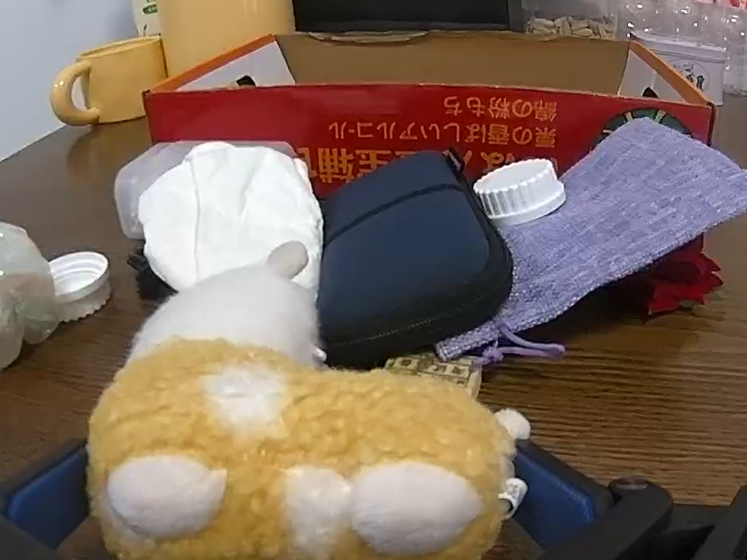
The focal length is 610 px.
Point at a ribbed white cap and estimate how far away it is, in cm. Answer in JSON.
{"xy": [522, 192], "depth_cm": 23.9}
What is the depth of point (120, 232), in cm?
34.9
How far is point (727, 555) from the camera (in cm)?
6.2
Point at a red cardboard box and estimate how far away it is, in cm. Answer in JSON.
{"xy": [353, 102], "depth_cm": 30.9}
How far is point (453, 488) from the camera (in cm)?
9.6
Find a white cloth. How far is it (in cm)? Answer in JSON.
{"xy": [221, 210], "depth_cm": 25.8}
